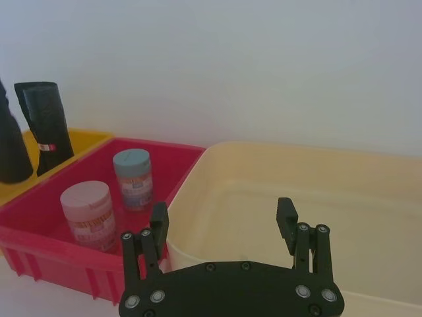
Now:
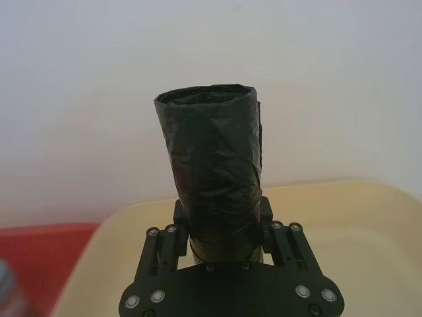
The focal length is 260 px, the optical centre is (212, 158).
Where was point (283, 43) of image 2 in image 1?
[387, 29]
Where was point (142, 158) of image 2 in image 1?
[250, 106]
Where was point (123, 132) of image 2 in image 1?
[242, 83]
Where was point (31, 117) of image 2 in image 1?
[180, 63]
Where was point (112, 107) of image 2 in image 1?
[240, 63]
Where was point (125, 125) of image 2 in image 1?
[245, 78]
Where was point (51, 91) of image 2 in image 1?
[201, 45]
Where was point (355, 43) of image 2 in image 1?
out of view
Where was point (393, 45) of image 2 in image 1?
out of view
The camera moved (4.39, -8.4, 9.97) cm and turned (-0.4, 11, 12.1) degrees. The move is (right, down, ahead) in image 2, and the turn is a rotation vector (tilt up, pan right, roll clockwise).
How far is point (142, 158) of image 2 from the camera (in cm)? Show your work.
Match in image 1: (250, 106)
Lens distortion: small
Corrected for the turn = (250, 106) rotated by (0.4, -11, -12.1) degrees = (188, 103)
Shift in y = 103 − 158 = -55 px
Pixels from centre = 103 − 158 = -55 px
Depth = (focal length × move down − pixels from centre × move ahead) / shift = (260 × (-8.4) − (-55) × 9.97) / (-55) = (-2184 − (-548.35)) / (-55) = -1635.65 / (-55) = 29.7 cm
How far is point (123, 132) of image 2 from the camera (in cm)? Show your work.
Match in image 1: (242, 83)
Lens distortion: small
Corrected for the turn = (242, 83) rotated by (0.4, -11, -12.1) degrees = (176, 82)
Shift in x = 176 − 123 = 53 px
Pixels from centre = 176 − 212 = -36 px
Depth = (focal length × move right − pixels from centre × move ahead) / shift = (260 × 4.39 − (-36) × 9.97) / 53 = (1141.4 − (-358.92)) / 53 = 1500.32 / 53 = 28.3 cm
